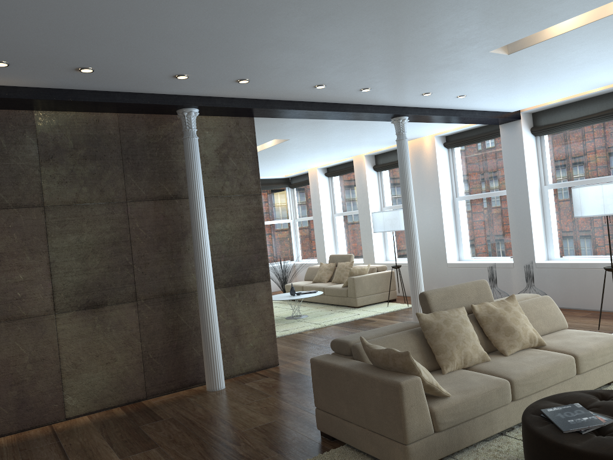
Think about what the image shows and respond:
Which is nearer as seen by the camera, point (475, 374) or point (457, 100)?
point (475, 374)

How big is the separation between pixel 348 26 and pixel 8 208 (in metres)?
3.39

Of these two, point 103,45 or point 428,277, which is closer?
point 103,45

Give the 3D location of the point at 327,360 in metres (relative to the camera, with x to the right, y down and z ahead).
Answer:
(0.15, 0.94, 3.85)

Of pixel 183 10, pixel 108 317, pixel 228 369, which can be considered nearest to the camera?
pixel 183 10

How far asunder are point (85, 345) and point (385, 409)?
3.16m

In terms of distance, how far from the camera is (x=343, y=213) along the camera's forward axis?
1275 cm

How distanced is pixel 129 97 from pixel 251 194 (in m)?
1.73

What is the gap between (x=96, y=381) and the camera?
5105mm

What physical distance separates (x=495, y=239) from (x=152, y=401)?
20.8 ft

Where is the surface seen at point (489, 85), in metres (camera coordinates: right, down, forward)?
(2.13, -1.68, 6.17)

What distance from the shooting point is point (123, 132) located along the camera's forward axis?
5362 millimetres

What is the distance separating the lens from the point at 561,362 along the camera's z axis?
157 inches

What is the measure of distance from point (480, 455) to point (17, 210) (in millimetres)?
4308

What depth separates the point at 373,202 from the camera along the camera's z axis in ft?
37.6

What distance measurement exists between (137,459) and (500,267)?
21.7 feet

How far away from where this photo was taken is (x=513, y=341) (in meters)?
4.25

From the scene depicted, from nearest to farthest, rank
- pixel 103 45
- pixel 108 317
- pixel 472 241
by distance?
1. pixel 103 45
2. pixel 108 317
3. pixel 472 241

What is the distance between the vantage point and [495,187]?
9091 mm

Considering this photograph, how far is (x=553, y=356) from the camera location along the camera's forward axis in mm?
4078

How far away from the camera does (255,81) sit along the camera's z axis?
5.06 meters

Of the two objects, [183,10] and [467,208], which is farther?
[467,208]

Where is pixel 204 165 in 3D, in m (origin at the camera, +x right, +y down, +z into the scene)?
(-1.12, -0.70, 5.81)
